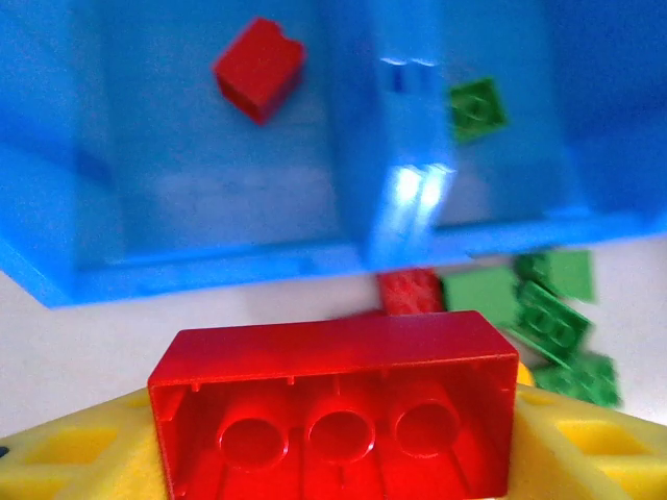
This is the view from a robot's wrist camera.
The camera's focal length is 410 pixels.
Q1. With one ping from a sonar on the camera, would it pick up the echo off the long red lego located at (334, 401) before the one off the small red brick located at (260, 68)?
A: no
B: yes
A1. B

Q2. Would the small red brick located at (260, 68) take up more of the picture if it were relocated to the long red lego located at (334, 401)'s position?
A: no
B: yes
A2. B

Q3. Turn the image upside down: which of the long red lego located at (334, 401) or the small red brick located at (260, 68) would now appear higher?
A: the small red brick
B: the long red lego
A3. B

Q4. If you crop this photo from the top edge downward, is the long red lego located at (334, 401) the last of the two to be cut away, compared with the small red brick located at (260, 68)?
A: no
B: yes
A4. B

